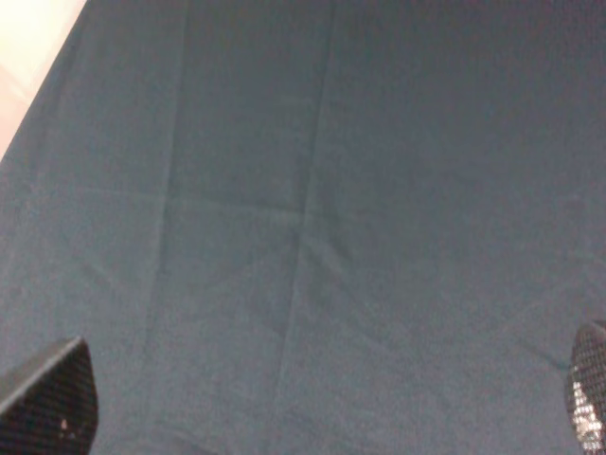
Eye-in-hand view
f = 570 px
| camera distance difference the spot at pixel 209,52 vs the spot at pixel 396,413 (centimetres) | 16.2 |
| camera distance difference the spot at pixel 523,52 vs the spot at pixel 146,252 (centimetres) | 12.7 |
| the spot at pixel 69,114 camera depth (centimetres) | 46.5 |
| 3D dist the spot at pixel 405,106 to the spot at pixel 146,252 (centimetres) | 24.4 |
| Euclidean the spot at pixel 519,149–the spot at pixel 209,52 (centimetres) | 27.5 |
